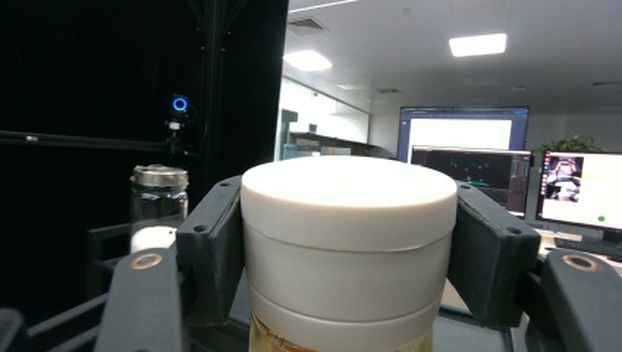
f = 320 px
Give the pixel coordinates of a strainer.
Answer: not visible
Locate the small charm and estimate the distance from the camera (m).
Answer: no small charm in this image
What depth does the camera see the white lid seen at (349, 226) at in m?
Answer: 0.07 meters
